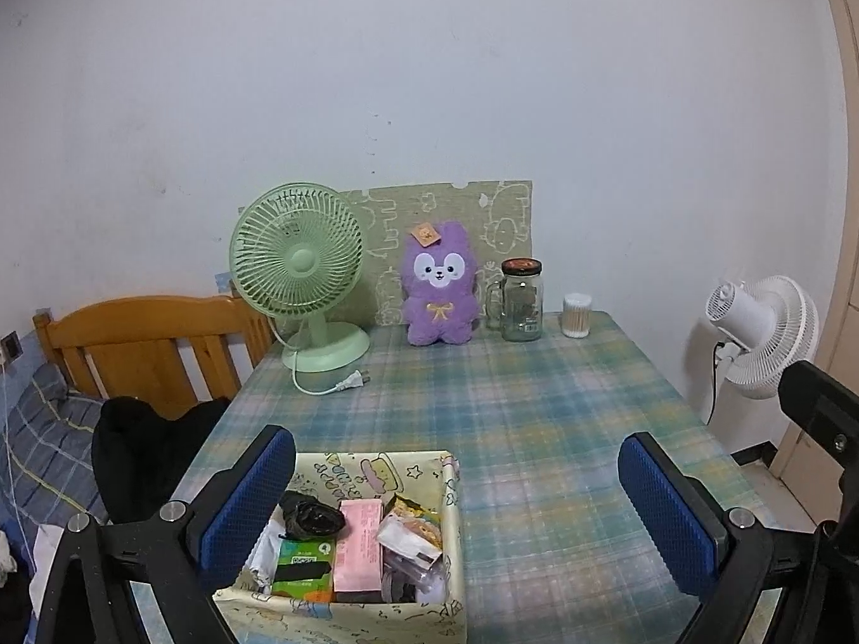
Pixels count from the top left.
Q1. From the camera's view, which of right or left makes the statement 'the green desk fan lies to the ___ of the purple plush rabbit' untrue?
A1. Right.

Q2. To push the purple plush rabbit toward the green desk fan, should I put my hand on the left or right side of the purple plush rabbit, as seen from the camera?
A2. Right.

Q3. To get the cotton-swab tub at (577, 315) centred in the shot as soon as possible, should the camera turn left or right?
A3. Right.

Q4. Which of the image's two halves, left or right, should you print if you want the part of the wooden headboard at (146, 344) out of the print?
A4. Right.

